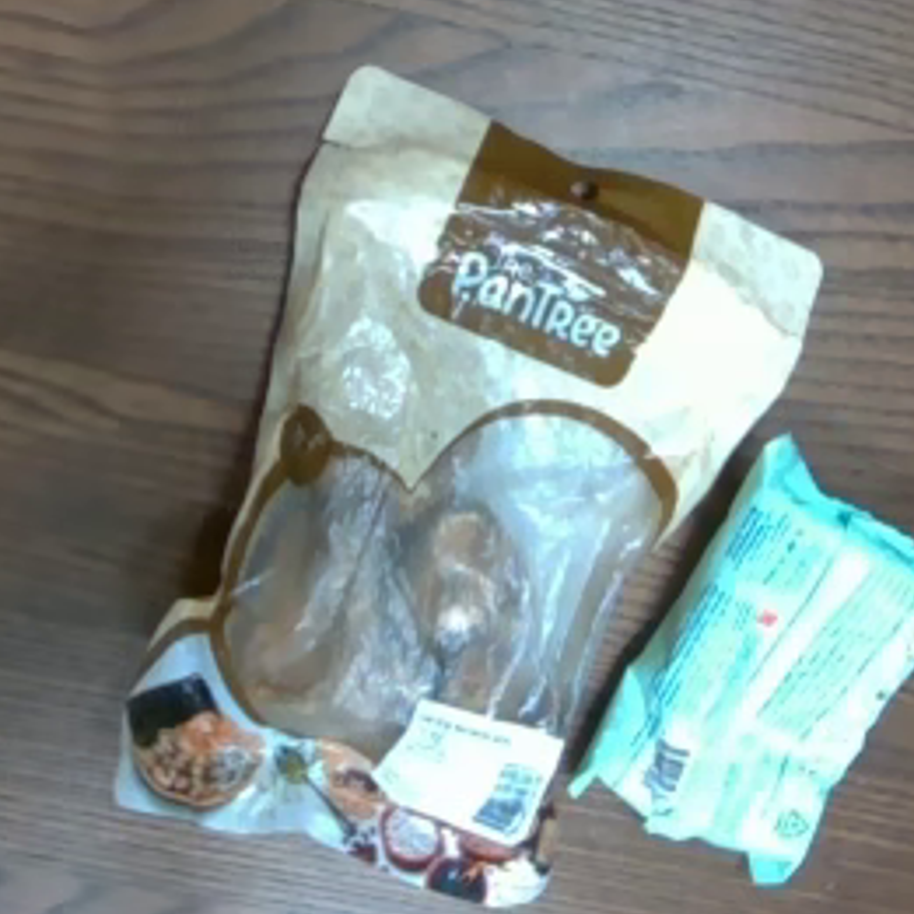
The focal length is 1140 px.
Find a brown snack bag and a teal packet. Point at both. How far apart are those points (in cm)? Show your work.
Brown snack bag: at (544, 316), depth ~ 33.7 cm
Teal packet: at (800, 632), depth ~ 33.9 cm
Gap across the image ~ 12.1 cm
Depth gap = 33.9 - 33.7 = 0.2 cm
Straight-line distance = sqrt(gap across the image**2 + depth gap**2) = sqrt(12.1**2 + 0.2**2) = 12.1 cm
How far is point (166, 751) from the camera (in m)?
0.322
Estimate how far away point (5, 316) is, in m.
0.341
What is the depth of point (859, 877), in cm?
37.9
